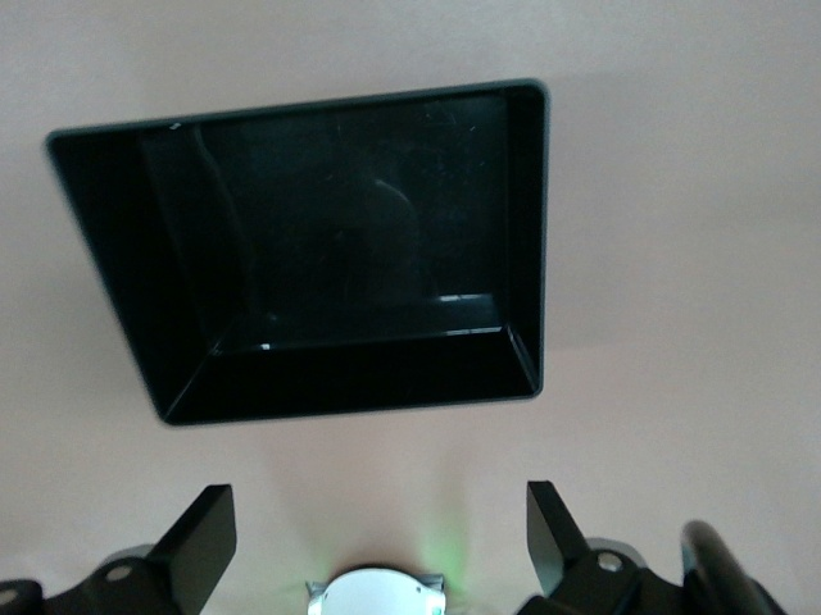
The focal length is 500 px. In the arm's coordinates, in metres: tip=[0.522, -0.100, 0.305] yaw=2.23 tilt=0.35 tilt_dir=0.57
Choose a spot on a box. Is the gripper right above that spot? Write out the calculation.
Box: pixel (321, 256)
Where the gripper would land: (407, 221)
Error right in the image: about -0.080 m
Error up in the image: about -0.033 m
Image right, in the arm's axes = (cos(yaw), sin(yaw)) = (cos(2.23), sin(2.23)) = (-0.612, 0.790)
Image up, in the arm's axes = (-sin(yaw), cos(yaw)) = (-0.790, -0.612)
Move = error right * image right + error up * image up = -0.080 * (-0.612, 0.790) + (-0.033) * (-0.790, -0.612) = (0.075, -0.043) m
Target = tip + move = (0.522, -0.100) + (0.075, -0.043) = (0.597, -0.143) m
Length of the move = sqrt(0.075^2 + (-0.043)^2) = 0.086 m
Lined up (within 0.02 m)? 0.086 >= 0.02, so no
